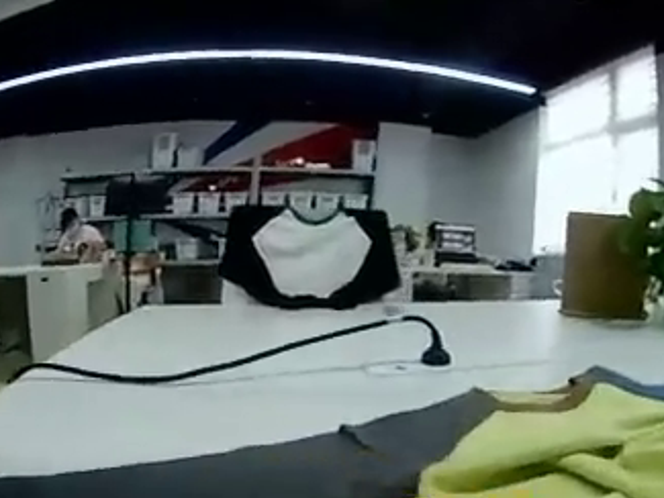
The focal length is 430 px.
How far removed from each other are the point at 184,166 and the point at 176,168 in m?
0.111

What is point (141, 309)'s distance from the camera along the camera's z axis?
95.8cm

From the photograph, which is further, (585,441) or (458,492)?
(585,441)

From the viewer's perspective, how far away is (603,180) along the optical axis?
121.24 inches

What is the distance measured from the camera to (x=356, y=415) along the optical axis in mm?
348

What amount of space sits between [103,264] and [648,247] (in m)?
3.936

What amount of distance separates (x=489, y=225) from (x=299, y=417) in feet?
17.199

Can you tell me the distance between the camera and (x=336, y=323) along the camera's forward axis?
2.599 feet

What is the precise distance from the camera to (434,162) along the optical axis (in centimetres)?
543.3

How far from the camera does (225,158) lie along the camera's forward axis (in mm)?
5307

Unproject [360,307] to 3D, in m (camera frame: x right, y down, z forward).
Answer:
(0.067, 0.137, 1.014)

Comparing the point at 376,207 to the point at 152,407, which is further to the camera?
the point at 376,207

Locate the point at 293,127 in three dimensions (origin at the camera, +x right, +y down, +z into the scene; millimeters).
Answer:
(-560, -1551, 5404)

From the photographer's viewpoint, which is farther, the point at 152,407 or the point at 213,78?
the point at 213,78

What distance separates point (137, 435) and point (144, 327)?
486 millimetres

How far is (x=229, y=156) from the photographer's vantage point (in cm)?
531.4

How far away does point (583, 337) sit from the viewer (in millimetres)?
633

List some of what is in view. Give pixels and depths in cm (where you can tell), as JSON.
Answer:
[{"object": "black cable", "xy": [244, 360]}, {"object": "white table", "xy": [101, 417], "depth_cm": 32.5}, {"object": "black-and-white garment", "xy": [309, 254], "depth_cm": 114.7}, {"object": "brown box", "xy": [605, 264], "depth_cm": 84.5}]
